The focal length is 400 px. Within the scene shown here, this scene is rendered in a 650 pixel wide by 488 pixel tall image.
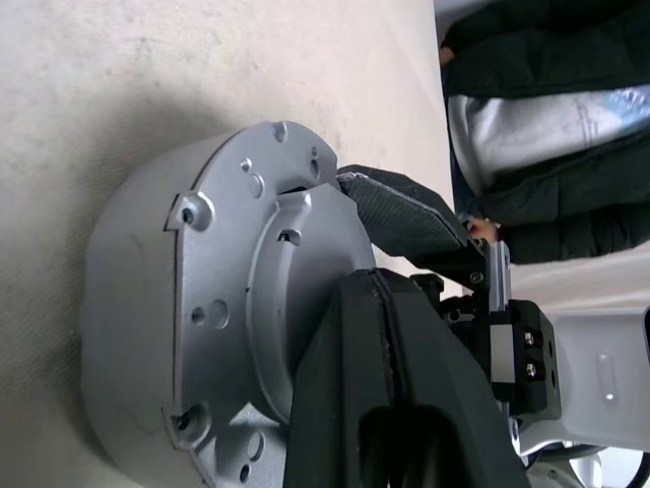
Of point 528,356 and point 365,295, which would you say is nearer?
point 365,295

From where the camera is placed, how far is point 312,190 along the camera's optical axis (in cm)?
9.0

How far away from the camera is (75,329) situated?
0.08m

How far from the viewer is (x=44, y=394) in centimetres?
7.7

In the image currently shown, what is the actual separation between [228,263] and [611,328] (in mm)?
169

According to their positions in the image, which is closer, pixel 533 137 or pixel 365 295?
pixel 365 295

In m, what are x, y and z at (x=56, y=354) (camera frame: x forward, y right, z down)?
(0.079, -0.053, 0.021)

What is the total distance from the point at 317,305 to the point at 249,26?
0.12m

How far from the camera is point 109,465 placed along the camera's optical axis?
0.09m

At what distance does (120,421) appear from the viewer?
0.236 ft

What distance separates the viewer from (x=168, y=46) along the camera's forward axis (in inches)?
4.45

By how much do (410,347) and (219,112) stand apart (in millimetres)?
101

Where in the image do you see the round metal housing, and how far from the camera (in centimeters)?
(184, 337), 6.4 centimeters

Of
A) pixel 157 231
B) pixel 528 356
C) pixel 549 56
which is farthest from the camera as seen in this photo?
pixel 549 56

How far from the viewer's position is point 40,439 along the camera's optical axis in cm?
7.5

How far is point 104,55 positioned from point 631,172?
3.291 feet

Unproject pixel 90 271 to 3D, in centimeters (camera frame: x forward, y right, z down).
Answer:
(7.5, -4.4, 0.5)

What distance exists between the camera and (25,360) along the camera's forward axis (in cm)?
7.4
